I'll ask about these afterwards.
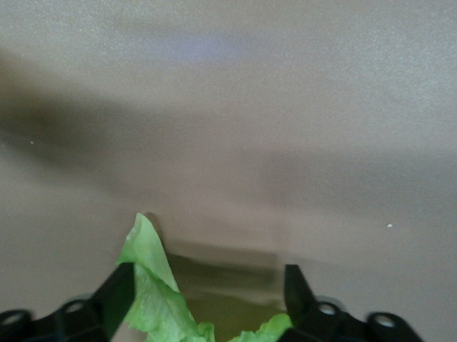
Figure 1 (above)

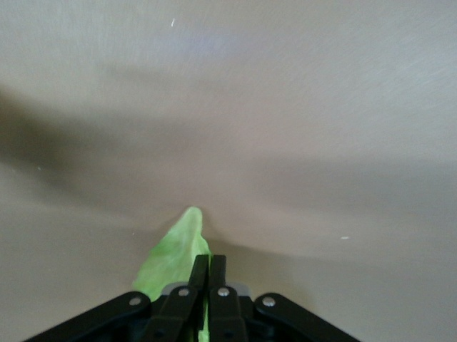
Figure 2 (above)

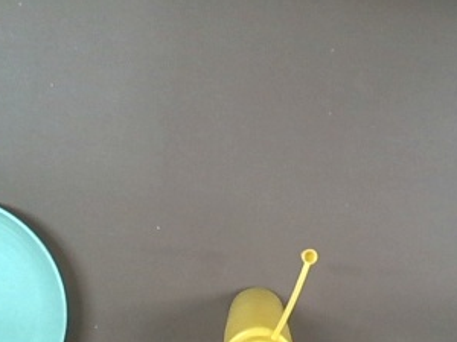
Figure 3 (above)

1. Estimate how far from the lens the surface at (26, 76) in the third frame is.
The distance from the camera to the surface at (26, 76) in the third frame is 0.519 meters.
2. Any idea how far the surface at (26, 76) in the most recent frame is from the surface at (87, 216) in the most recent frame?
The distance of the surface at (26, 76) in the most recent frame from the surface at (87, 216) in the most recent frame is about 0.129 meters.
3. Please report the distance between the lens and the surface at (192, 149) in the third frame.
Measured from the camera, the surface at (192, 149) in the third frame is 0.515 meters away.
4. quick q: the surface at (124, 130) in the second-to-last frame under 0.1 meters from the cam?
No
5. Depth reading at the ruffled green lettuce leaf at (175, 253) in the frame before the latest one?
The depth of the ruffled green lettuce leaf at (175, 253) in the frame before the latest one is 0.177 meters.
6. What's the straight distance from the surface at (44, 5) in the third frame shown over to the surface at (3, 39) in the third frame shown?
The vector from the surface at (44, 5) in the third frame shown to the surface at (3, 39) in the third frame shown has a length of 0.046 meters.
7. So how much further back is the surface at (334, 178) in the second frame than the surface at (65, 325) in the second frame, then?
Subtracting the depth of the surface at (65, 325) in the second frame from that of the surface at (334, 178) in the second frame gives 0.066 meters.
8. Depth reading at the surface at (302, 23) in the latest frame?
The surface at (302, 23) in the latest frame sits 0.513 meters from the camera.
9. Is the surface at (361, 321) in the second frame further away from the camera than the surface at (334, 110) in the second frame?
Yes
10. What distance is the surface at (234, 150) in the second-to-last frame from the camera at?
The surface at (234, 150) in the second-to-last frame lies at roughly 0.163 meters from the camera.
